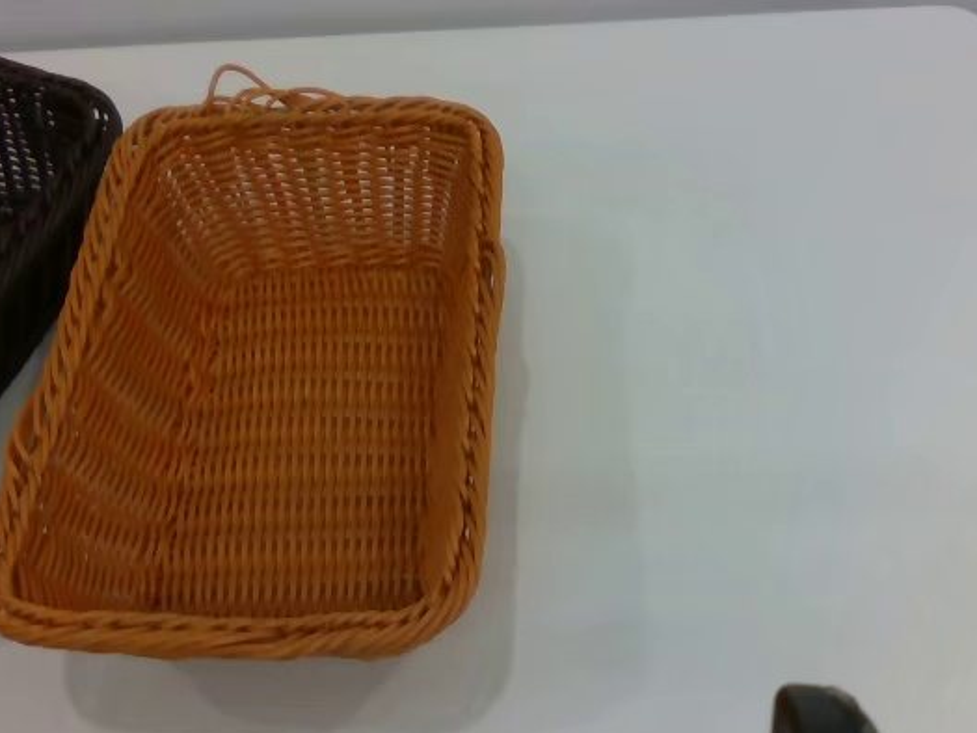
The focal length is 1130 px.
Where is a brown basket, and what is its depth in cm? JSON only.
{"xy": [248, 454], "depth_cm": 56.6}
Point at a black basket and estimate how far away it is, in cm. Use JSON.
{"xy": [21, 138], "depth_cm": 65.4}
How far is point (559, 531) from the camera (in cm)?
53.6
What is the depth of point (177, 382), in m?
0.59
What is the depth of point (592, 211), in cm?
64.6
